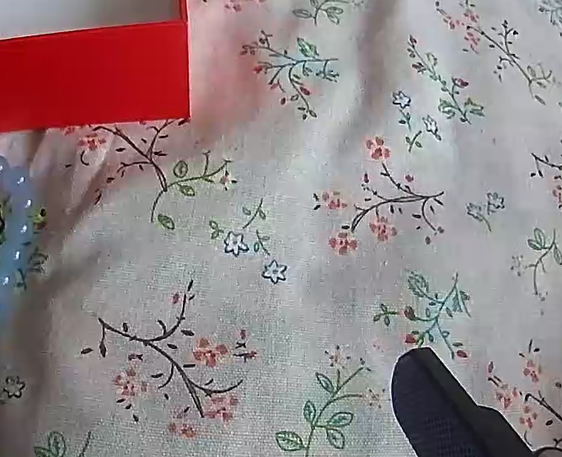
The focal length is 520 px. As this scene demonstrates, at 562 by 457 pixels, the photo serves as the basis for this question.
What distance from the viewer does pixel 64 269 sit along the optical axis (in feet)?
0.585

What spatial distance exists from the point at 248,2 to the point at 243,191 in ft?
0.376

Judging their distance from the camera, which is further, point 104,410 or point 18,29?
point 18,29

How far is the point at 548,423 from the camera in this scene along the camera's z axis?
0.619 feet

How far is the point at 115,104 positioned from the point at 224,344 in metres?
0.105

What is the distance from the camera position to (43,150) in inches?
7.92

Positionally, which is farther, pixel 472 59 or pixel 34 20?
pixel 472 59

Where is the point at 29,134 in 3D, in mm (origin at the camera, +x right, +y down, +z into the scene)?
(-109, -41, 205)

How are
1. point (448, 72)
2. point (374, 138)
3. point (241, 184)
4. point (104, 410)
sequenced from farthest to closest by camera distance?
1. point (448, 72)
2. point (374, 138)
3. point (241, 184)
4. point (104, 410)

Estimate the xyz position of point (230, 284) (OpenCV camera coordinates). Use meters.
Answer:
(-0.018, 0.021, 0.189)

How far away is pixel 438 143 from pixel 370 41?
0.209ft

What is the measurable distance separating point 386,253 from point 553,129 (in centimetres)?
13.4

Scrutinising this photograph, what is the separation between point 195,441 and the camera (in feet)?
0.514

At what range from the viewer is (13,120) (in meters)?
0.194

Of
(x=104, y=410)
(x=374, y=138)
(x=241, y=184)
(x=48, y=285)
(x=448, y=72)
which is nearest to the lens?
(x=104, y=410)

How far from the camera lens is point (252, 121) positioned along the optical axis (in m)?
0.213

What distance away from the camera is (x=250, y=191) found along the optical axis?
0.200m

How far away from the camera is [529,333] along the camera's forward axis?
0.204 m

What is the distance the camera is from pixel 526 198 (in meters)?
0.231

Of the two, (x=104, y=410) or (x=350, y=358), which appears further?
(x=350, y=358)

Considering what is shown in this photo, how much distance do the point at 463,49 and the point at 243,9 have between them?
0.124m

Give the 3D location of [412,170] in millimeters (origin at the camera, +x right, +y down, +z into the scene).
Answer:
(59, -25, 225)

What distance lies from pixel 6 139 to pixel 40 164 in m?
0.024
